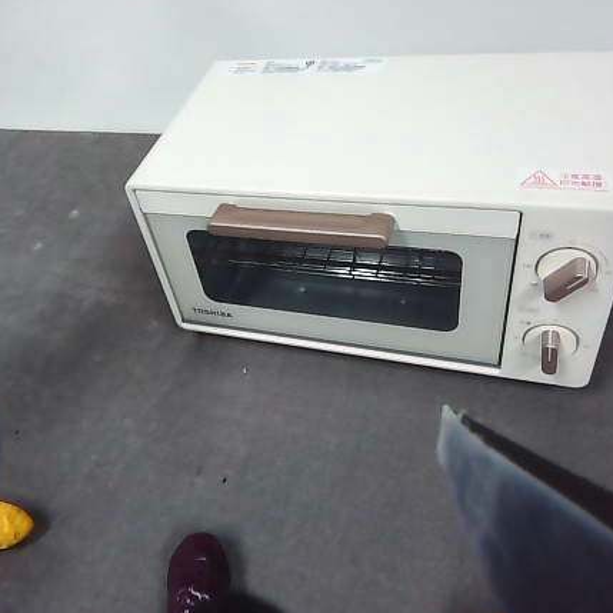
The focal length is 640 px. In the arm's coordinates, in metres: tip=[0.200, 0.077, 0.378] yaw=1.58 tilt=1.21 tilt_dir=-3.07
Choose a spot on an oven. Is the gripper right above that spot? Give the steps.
Oven: pixel (390, 219)
Where the gripper would land: below the picture
Gap right in the picture ≈ 0.090 m
Gap up in the picture ≈ 0.288 m
Picture right, in the arm's axes = (cos(yaw), sin(yaw)) = (cos(1.58), sin(1.58)) = (-0.009, 1.000)
Picture up, in the arm's axes = (-sin(yaw), cos(yaw)) = (-1.000, -0.009)
Move = gap right × picture right + gap up × picture up = 0.090 × (-0.009, 1.000) + 0.288 × (-1.000, -0.009) = (-0.289, 0.087) m
Goal = tip + move = (0.200, 0.077) + (-0.289, 0.087) = (-0.089, 0.164) m
Length of the move = √((-0.289)² + 0.087²) = 0.302 m
Lined up (within 0.02 m)? 0.302 ≥ 0.02, so no
